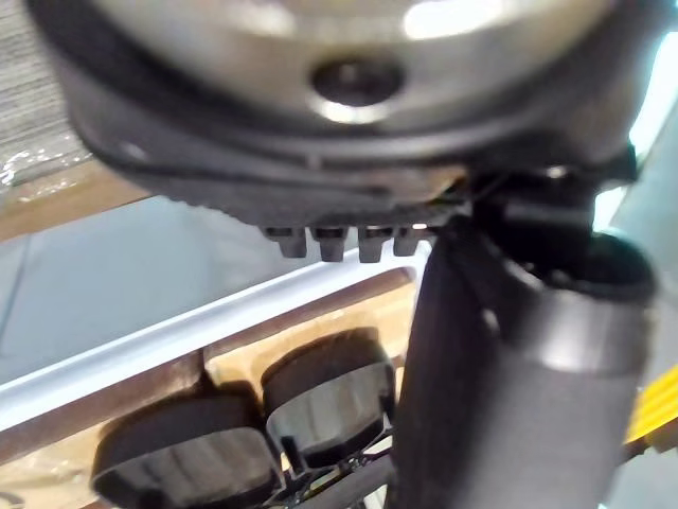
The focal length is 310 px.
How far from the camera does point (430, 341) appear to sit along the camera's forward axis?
62mm

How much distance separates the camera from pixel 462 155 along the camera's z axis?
0.048 metres

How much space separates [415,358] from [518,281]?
3.0cm

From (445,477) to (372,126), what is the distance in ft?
0.197

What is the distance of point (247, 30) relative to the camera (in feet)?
0.121

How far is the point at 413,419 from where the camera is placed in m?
0.066

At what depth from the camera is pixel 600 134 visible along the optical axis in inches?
1.86

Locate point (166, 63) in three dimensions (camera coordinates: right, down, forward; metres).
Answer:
(-0.024, -0.027, 0.041)

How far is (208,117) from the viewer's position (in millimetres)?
44

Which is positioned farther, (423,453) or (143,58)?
(423,453)

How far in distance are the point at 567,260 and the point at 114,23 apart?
0.236 ft

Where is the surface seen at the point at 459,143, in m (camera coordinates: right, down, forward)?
(0.015, -0.019, 0.047)

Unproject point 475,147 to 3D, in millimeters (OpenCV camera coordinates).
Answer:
(18, -18, 47)

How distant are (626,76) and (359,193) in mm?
40

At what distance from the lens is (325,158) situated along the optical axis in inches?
1.88

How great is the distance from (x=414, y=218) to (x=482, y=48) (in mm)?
35

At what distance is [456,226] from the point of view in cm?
6.0

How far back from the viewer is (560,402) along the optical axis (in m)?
0.044

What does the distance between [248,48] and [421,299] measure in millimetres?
52
